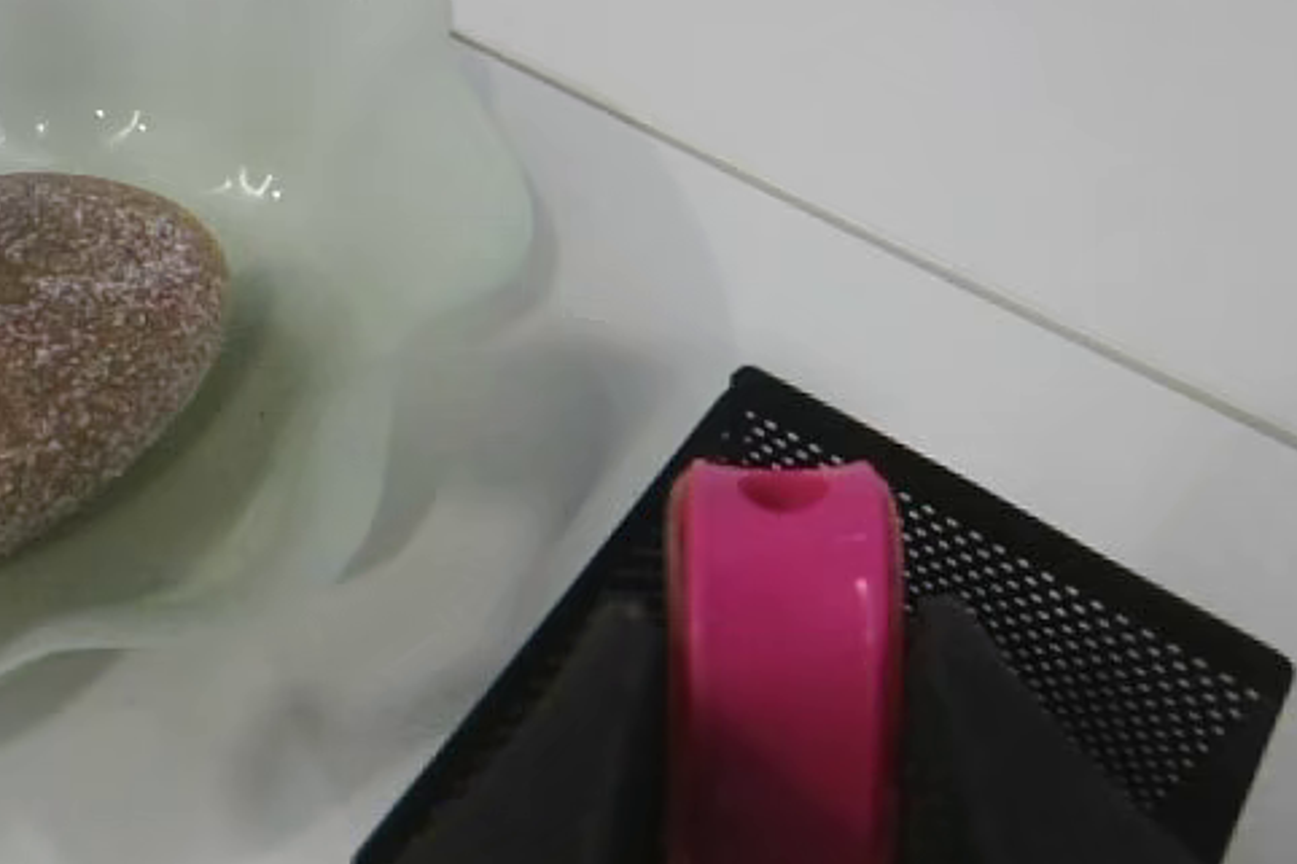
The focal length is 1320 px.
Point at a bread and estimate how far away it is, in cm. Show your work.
Pixel: (71, 292)
Endpoints: (73, 176), (73, 510)
Apparent span = 510 - 176 = 334 px
Physical span ≈ 5.9 cm
Depth = focal length · physical span / apparent span = 1320 · 5.9 / 334 = 23.3 cm
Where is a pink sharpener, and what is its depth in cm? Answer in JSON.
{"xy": [784, 558], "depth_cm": 10.7}
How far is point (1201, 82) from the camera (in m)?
0.365
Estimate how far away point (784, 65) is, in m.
0.356
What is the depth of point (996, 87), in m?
0.357
